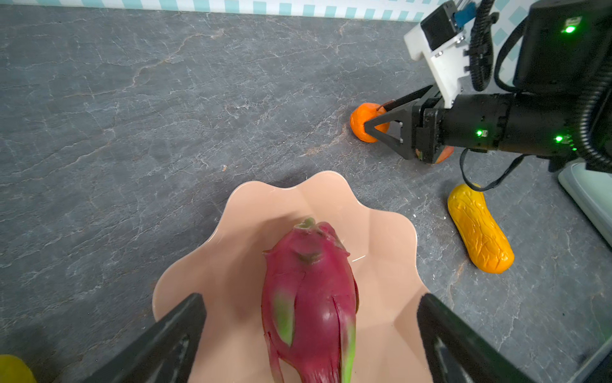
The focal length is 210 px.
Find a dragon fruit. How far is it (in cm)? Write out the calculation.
Pixel: (311, 296)
Edge pixels: (262, 300), (358, 300)
Span in the image = 358 - 262 = 96 px
True span: about 7.8 cm
Depth = focal length * true span / span in the image = 210 * 7.8 / 96 = 17.1 cm
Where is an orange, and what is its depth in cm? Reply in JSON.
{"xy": [368, 110], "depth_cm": 32.7}
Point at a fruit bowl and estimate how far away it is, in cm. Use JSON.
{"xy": [222, 270], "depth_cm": 20.2}
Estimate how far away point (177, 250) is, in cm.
23.2
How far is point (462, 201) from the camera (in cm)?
31.1
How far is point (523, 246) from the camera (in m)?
0.339
